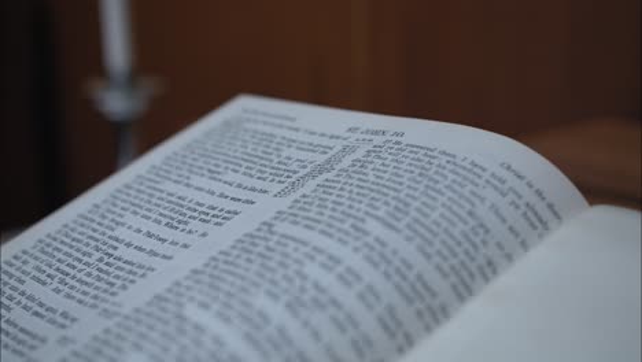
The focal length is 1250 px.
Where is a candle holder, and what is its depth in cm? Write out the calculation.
Location: (122, 110)
Edges: (122, 81), (124, 165)
Apparent span = √((124 - 122)² + (165 - 81)²) = 84 px
True span ≈ 9.0 cm
Distance from the camera = focal length · true span / apparent span = 1250 · 9.0 / 84 = 133.9 cm
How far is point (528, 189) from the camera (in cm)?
79.6
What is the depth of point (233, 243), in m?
0.797
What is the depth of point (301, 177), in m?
0.831
